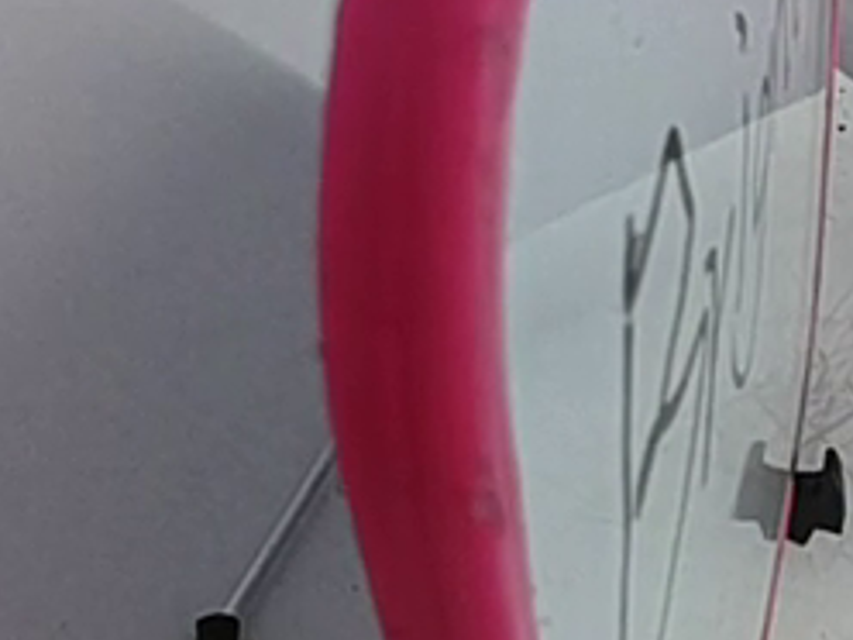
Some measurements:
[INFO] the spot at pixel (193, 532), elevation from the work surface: 0.0 cm.
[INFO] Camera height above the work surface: 28.2 cm.
